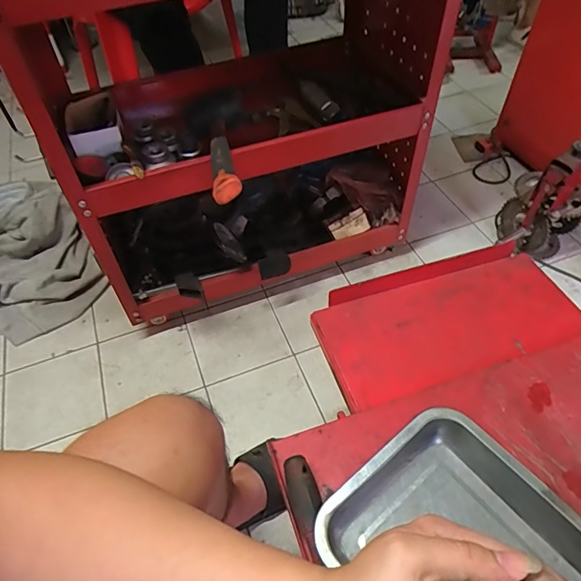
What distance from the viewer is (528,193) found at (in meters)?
1.05

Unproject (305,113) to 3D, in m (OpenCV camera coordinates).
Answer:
(0.031, -0.366, 0.939)

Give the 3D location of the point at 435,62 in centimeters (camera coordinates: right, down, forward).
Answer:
(25.1, -39.4, 78.3)

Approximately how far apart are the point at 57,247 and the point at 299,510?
0.97 metres

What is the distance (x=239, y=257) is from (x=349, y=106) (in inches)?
14.73

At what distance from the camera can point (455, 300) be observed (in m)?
0.66

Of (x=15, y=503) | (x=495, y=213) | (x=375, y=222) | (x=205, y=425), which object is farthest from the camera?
(x=495, y=213)

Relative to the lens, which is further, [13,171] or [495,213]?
[13,171]

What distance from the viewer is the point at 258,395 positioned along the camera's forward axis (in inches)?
36.83

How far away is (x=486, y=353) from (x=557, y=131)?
0.94m

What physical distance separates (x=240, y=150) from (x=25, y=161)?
0.96m

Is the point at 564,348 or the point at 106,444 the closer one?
the point at 106,444

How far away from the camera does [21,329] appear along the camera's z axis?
3.496ft

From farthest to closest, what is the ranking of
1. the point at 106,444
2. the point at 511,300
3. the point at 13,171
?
the point at 13,171 → the point at 511,300 → the point at 106,444

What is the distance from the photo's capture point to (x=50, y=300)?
1.08 meters

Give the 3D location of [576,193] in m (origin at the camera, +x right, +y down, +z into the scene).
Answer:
(0.654, -0.222, 1.034)

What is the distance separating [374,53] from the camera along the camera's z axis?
3.314 ft

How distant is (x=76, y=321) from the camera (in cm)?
106.3

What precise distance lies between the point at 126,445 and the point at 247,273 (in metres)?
0.70

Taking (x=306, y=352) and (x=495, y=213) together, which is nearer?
(x=306, y=352)

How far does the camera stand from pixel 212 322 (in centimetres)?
106.6

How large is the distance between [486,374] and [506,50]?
6.016 feet

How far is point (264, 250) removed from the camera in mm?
1028
